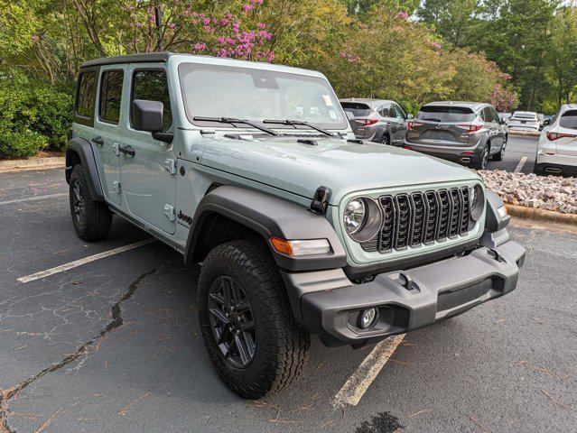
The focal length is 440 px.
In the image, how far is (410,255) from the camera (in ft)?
7.98

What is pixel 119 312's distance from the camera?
11.1 feet

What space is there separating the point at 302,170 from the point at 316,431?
1.36 metres

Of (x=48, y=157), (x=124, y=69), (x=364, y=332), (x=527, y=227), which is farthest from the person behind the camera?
(x=48, y=157)

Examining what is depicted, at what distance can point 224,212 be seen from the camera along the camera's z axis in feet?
8.05

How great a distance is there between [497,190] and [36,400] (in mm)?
7065

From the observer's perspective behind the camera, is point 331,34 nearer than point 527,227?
No

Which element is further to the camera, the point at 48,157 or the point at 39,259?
the point at 48,157

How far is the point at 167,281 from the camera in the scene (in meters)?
3.99

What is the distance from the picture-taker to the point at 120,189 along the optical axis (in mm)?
4051

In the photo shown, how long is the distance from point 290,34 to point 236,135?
1544cm

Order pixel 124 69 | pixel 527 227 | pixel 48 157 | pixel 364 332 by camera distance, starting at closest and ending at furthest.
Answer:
pixel 364 332, pixel 124 69, pixel 527 227, pixel 48 157

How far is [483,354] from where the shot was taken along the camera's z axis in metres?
3.05

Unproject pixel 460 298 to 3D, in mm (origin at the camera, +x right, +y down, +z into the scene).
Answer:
(932, 444, 2402)

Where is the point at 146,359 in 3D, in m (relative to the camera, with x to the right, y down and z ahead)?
(-0.90, 0.91, 2.82)

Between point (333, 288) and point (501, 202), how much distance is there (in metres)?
1.74

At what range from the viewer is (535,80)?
50.4m

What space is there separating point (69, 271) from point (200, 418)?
8.05ft

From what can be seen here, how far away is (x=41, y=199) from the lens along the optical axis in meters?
6.78

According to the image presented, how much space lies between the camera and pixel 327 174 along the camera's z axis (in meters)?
2.30

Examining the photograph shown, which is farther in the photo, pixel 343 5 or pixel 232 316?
pixel 343 5

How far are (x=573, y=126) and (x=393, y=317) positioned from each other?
8779mm

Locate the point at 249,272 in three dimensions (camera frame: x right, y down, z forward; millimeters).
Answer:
(-197, 286, 2238)
